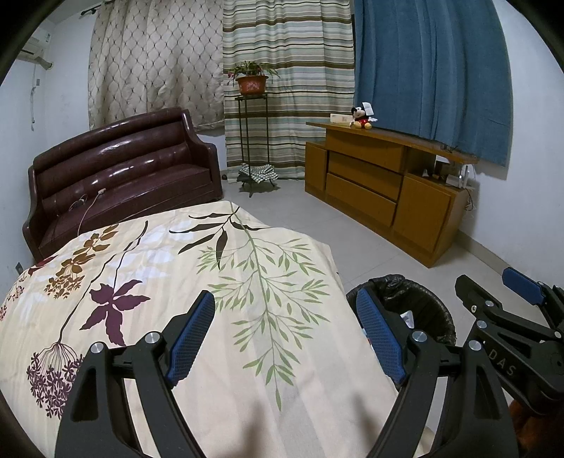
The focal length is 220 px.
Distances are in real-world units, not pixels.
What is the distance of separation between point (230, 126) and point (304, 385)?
247.6 cm

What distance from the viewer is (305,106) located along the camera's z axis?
1.926 meters

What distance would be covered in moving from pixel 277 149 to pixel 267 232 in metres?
2.000

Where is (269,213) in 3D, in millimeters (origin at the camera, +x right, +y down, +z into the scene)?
(-131, -190, 1766)

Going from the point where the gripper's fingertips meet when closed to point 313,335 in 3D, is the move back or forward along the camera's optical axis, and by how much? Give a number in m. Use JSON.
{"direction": "forward", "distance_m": 0.087}

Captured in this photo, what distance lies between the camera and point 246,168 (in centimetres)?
209.6

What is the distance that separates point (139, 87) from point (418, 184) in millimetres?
2664

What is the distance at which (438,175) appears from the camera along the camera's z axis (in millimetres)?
1065

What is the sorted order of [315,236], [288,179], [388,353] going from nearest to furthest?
[388,353] → [315,236] → [288,179]

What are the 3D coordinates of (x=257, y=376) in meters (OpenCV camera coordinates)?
(-0.027, 0.137, 0.180)

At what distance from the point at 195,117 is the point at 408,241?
7.866 ft

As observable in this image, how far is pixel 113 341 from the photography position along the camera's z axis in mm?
186

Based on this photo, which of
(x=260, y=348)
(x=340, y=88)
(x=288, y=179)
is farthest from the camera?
(x=288, y=179)

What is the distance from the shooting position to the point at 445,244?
1146mm

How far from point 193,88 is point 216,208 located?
2.211 m

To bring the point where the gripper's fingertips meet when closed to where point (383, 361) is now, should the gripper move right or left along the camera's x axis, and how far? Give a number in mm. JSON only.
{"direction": "right", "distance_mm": 40}

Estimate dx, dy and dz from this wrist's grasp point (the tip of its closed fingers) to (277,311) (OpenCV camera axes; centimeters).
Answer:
(-0.9, 5.5, 11.7)

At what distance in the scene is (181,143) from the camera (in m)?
1.967

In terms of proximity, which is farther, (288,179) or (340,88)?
(288,179)

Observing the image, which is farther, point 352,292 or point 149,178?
point 149,178

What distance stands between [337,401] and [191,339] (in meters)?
0.158

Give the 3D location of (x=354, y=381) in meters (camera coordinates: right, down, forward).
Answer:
(0.068, 0.141, 0.169)

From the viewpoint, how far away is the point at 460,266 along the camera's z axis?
1.117 meters

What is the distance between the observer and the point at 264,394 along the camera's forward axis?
0.536 ft

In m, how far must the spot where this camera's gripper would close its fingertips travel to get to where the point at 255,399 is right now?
0.122

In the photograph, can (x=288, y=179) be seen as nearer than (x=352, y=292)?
No

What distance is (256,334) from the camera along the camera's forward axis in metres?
0.222
